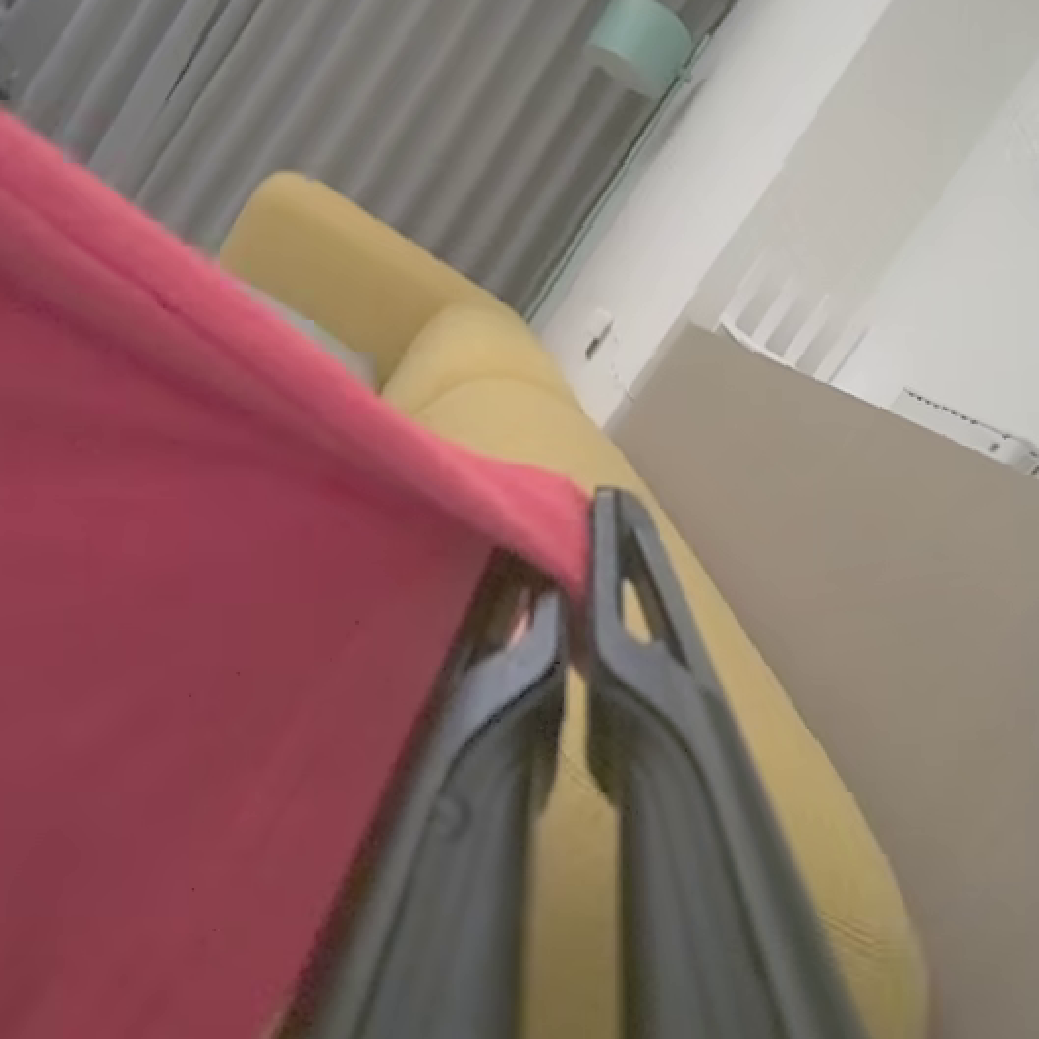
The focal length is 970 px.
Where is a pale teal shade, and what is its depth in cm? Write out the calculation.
Position in the image: (639, 36)
Opposite edges: (599, 17), (682, 69)
Size in the image = sqrt((682 - 599)**2 + (69 - 17)**2) = 98 px
Physical size ~ 29.9 cm
Distance = focal length * physical size / size in the image = 970 * 29.9 / 98 = 295.9 cm
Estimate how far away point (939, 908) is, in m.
0.547
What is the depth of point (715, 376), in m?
1.429
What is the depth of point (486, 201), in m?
3.522
